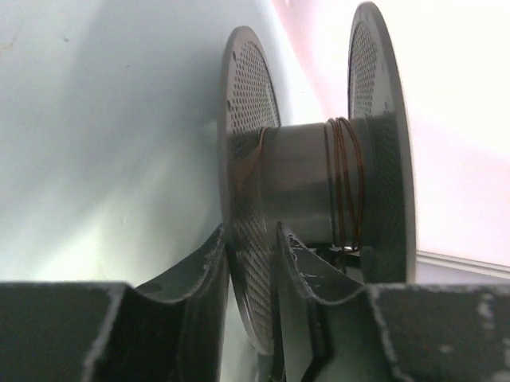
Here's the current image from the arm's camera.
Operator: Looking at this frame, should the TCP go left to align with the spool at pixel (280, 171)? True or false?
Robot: false
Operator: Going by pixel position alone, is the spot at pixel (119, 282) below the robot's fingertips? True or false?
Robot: True.
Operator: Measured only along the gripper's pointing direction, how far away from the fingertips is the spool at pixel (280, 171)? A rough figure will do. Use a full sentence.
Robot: The approach-axis offset between the TCP and the spool at pixel (280, 171) is 3 centimeters.
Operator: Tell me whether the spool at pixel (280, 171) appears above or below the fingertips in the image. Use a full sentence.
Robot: In the image, the spool at pixel (280, 171) is above the fingertips.
